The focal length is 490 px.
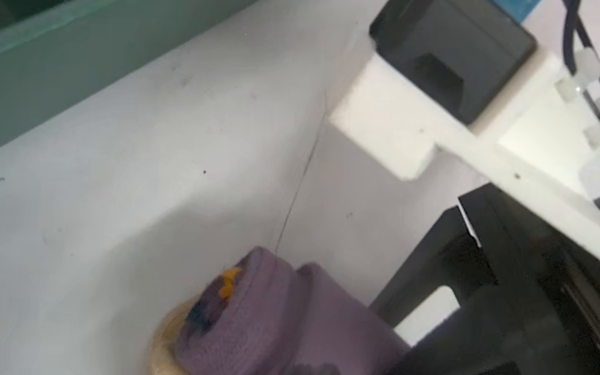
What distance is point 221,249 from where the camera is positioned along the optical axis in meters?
0.20

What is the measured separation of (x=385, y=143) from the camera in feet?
0.39

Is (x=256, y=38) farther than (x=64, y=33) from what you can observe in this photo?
Yes

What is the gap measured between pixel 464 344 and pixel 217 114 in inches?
5.22

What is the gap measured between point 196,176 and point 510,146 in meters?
0.13

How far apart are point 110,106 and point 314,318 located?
113 millimetres

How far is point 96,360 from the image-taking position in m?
0.17

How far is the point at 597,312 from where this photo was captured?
0.414 feet

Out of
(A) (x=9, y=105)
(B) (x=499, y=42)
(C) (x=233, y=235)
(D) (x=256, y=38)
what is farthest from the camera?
(D) (x=256, y=38)

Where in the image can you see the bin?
(1, 115)

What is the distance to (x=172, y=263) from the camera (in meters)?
0.19

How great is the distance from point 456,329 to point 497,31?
0.08 meters

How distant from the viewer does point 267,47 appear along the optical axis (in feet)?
0.79

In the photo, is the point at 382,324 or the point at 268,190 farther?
the point at 268,190

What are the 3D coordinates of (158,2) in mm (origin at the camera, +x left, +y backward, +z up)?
(41, -139, 51)

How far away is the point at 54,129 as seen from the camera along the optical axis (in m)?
0.18

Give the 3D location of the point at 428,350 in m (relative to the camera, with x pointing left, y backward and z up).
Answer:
(-0.038, -0.151, -0.044)

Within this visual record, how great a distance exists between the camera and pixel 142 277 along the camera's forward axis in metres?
0.19
